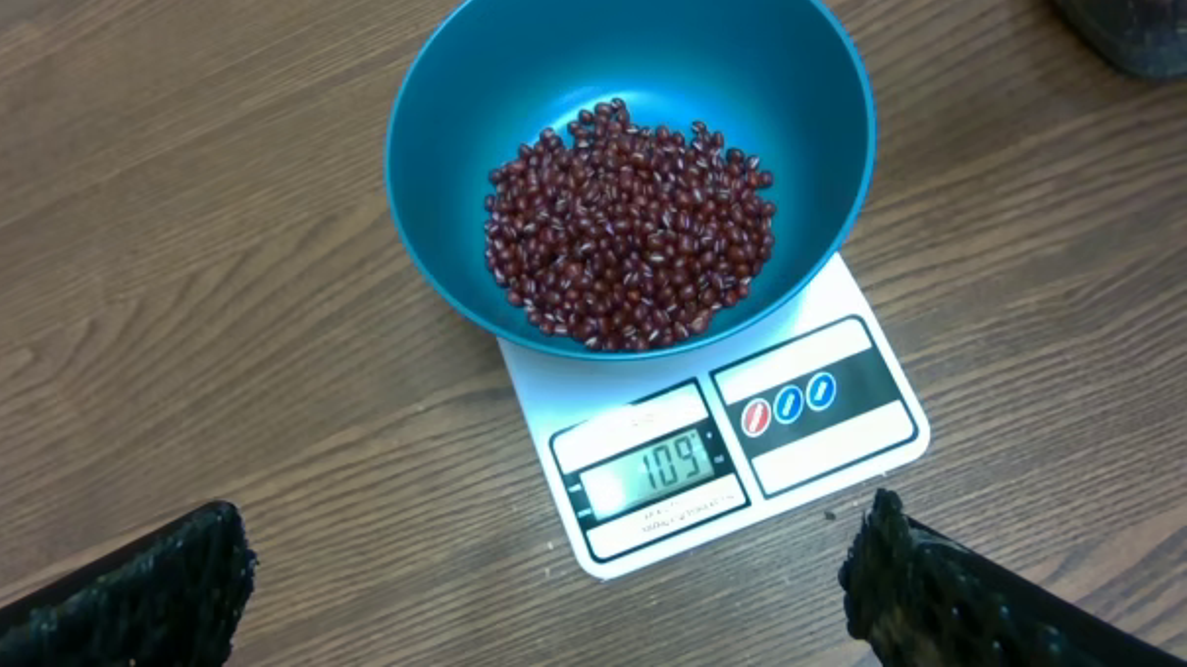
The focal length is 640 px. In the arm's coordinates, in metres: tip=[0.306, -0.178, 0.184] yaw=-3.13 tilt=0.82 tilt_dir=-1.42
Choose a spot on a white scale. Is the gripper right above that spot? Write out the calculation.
White scale: at (697, 440)
Where the gripper would land: (619, 549)
Offset right in the picture ≈ 0.033 m
Offset up in the picture ≈ 0.043 m
Picture right, in the arm's axes = (cos(yaw), sin(yaw)) = (cos(-3.13), sin(-3.13)) = (-1.000, -0.012)
Picture up, in the arm's axes = (-sin(yaw), cos(yaw)) = (0.012, -1.000)
Move = offset right * picture right + offset up * picture up = 0.033 * (-1.000, -0.012) + 0.043 * (0.012, -1.000) = (-0.032, -0.043) m
Goal = tip + move = (0.306, -0.178) + (-0.032, -0.043) = (0.274, -0.221) m
Distance to move = sqrt((-0.032)^2 + (-0.043)^2) = 0.054 m
Lined up (within 0.02 m)? 0.054 >= 0.02, so no
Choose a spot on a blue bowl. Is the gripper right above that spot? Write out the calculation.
Blue bowl: at (705, 40)
Where the gripper would land: (619, 549)
Offset right in the picture ≈ 0.044 m
Offset up in the picture ≈ 0.201 m
Picture right, in the arm's axes = (cos(yaw), sin(yaw)) = (cos(-3.13), sin(-3.13)) = (-1.000, -0.012)
Picture up, in the arm's axes = (-sin(yaw), cos(yaw)) = (0.012, -1.000)
Move = offset right * picture right + offset up * picture up = 0.044 * (-1.000, -0.012) + 0.201 * (0.012, -1.000) = (-0.042, -0.202) m
Goal = tip + move = (0.306, -0.178) + (-0.042, -0.202) = (0.264, -0.380) m
Distance to move = sqrt((-0.042)^2 + (-0.202)^2) = 0.206 m
Lined up (within 0.02 m)? 0.206 >= 0.02, so no
